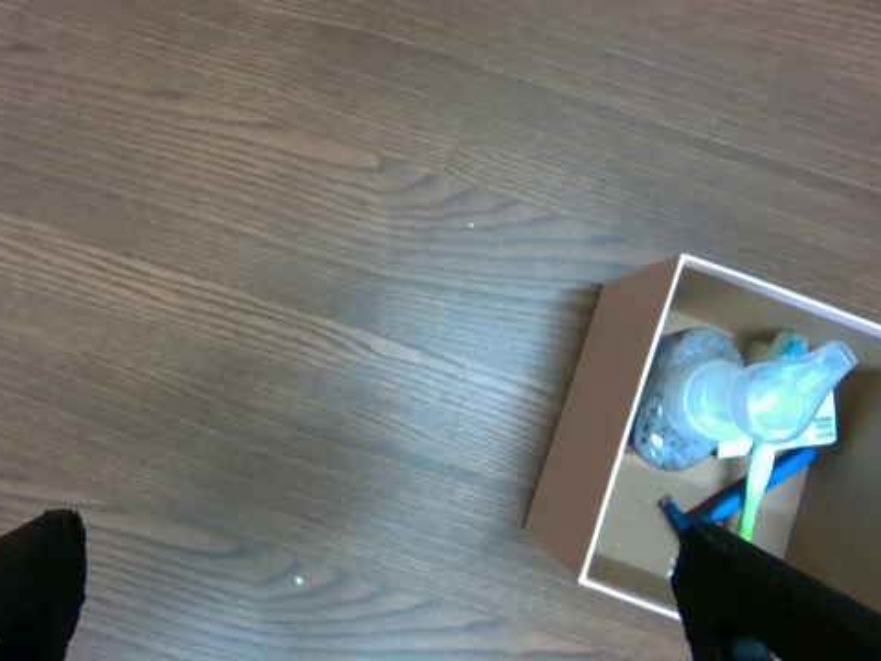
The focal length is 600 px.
How far off is the box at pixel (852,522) from the hand's fingertips?
Approximately 416 millimetres.
